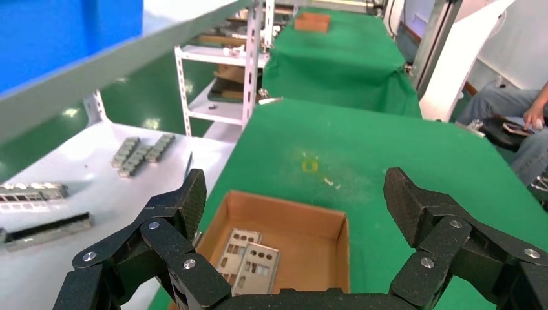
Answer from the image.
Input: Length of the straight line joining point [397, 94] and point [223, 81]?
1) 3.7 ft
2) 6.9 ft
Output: 1
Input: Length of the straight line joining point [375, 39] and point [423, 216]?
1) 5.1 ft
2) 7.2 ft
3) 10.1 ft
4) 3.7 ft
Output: 1
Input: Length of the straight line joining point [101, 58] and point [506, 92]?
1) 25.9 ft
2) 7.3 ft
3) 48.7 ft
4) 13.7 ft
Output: 2
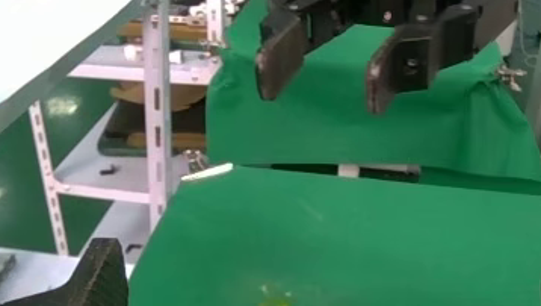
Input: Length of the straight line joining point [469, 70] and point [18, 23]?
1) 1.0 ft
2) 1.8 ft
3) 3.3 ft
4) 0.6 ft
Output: 3
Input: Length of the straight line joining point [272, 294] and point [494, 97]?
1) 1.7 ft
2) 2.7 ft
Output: 2
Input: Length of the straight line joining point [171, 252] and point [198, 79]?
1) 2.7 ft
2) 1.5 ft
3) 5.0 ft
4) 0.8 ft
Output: 1
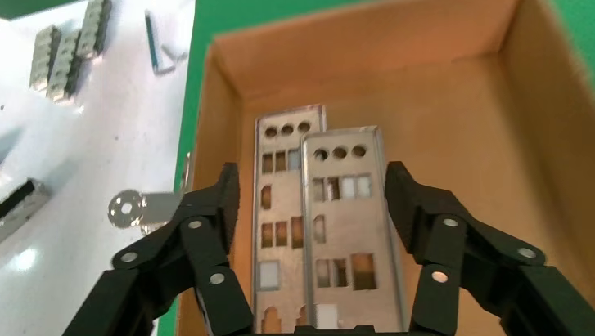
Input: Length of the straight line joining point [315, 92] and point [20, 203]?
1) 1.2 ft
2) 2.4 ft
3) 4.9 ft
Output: 1
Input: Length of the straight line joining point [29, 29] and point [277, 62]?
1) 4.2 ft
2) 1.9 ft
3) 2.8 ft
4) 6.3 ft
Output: 2
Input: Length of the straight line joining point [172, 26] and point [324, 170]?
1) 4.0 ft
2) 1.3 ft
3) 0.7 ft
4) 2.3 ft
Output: 2
